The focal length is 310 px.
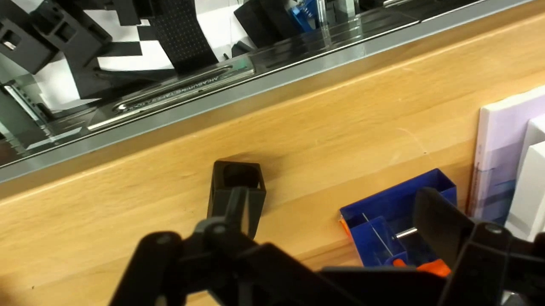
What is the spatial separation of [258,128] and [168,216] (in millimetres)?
138

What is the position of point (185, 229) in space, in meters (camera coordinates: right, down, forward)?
(-0.098, 0.082, 0.344)

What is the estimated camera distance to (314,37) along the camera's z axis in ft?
1.30

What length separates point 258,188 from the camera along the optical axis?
277 millimetres

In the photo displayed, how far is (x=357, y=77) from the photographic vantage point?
28.2 cm

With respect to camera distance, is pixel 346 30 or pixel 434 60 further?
pixel 346 30

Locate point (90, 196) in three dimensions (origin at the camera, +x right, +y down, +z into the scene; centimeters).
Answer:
(-17.5, 3.9, 29.7)

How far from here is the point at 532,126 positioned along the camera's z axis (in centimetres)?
32.9

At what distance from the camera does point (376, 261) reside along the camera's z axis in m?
0.38

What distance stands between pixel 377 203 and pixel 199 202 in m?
0.21

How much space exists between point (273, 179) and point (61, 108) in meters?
0.37

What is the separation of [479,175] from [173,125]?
356 millimetres

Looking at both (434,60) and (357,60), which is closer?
(434,60)

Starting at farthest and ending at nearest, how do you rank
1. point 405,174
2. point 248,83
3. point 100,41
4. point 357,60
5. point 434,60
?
point 100,41, point 405,174, point 248,83, point 357,60, point 434,60

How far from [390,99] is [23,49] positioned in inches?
17.25

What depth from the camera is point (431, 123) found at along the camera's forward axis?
1.065 feet

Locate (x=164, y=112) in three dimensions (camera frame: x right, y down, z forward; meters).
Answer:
(-0.119, -0.046, 0.337)

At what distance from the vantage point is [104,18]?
42.4 centimetres

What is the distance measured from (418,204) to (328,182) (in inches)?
7.39

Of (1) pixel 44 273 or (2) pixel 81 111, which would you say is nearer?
(1) pixel 44 273

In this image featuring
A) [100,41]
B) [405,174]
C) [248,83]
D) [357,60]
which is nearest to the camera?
[357,60]

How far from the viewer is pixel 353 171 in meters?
0.34

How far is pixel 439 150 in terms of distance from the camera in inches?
13.74
